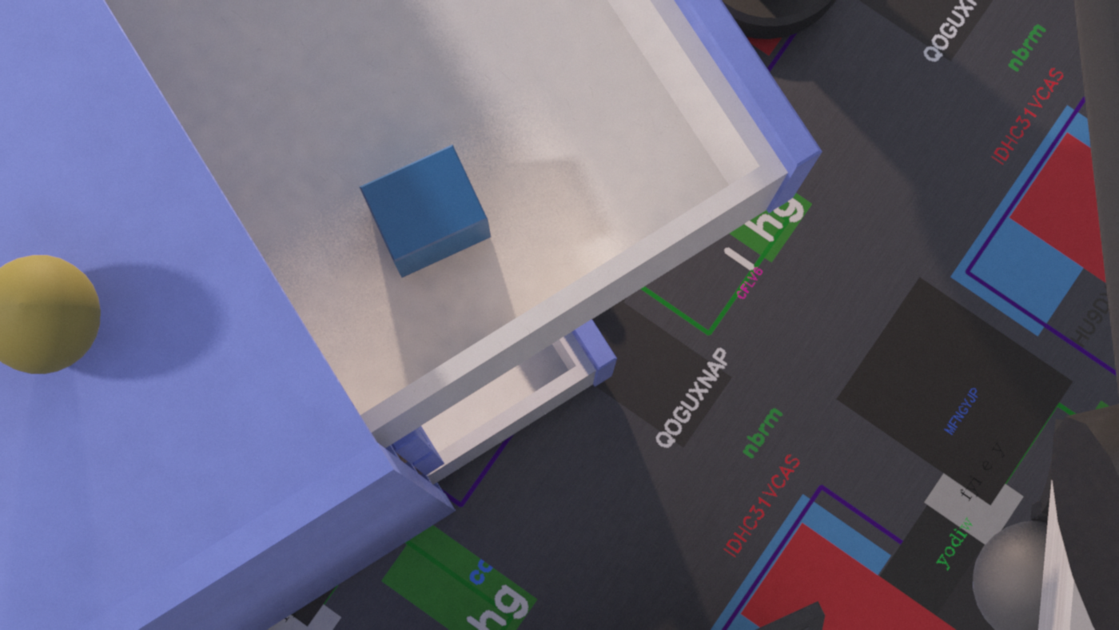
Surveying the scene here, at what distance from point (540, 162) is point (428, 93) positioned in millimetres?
58

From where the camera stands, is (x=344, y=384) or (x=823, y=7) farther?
(x=823, y=7)

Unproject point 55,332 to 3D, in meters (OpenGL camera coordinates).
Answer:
(-0.176, -0.006, -0.632)

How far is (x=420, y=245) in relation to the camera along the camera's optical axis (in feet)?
2.419

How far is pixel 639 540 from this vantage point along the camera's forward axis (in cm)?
109.1

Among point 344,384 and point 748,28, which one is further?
point 748,28

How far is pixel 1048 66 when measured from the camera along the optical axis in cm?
113.3

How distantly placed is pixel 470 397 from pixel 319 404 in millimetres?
420

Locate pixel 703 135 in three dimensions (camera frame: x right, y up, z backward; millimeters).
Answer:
(61, 76, -773)

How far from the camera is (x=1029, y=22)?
1137mm

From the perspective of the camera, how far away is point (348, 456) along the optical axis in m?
0.664

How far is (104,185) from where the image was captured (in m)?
0.678

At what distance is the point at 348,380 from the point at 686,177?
170 mm

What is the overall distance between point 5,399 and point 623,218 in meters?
0.268

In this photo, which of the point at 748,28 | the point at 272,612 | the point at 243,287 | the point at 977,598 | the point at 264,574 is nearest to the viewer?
the point at 243,287

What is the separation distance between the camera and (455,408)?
3.557ft

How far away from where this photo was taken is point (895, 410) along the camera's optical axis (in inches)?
43.40
